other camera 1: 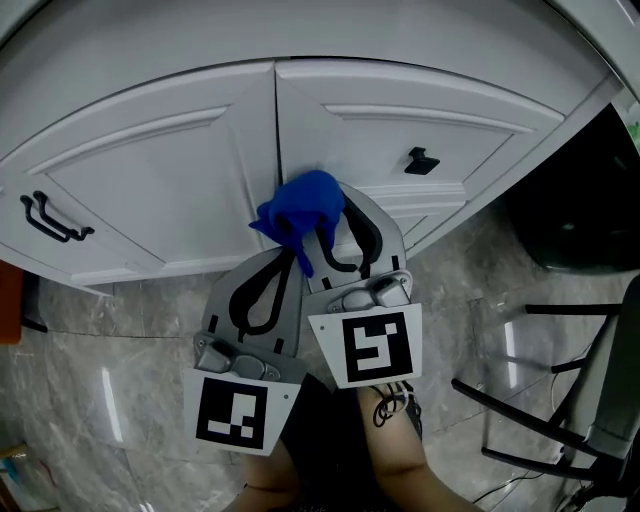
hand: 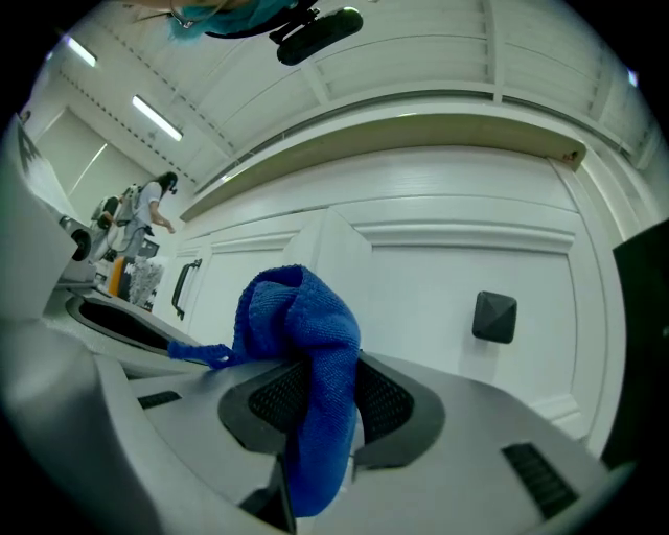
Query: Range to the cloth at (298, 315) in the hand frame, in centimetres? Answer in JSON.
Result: {"value_cm": 8.1}
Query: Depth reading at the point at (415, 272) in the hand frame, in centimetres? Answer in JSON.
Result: {"value_cm": 11.6}
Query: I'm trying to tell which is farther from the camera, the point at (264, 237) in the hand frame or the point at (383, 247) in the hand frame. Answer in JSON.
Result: {"value": "point at (264, 237) in the hand frame"}
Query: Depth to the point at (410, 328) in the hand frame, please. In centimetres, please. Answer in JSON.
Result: {"value_cm": 10.5}
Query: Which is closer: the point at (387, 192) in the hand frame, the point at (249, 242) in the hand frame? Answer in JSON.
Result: {"value": "point at (387, 192) in the hand frame"}
